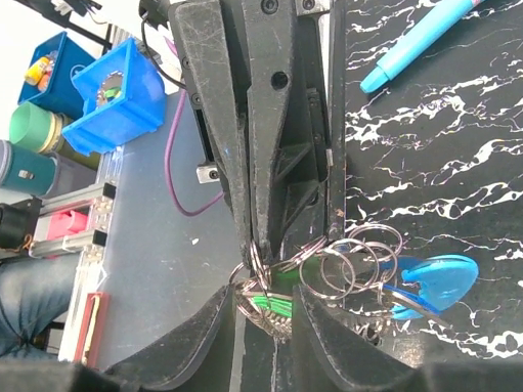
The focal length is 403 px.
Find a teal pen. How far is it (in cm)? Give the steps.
Pixel: (420, 37)
Edge pixels: (417, 25), (432, 43)
Size in pixels = sqrt((432 - 417)^2 + (43 - 25)^2) = 23 px
Actual size ≈ 3.3 cm
Distance = focal length * actual size / size in pixels = 403 * 3.3 / 23 = 57.8 cm
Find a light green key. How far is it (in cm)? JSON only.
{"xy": [272, 303], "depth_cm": 16.3}
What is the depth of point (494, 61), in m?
0.493
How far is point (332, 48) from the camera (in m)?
0.646
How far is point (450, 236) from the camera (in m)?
0.463
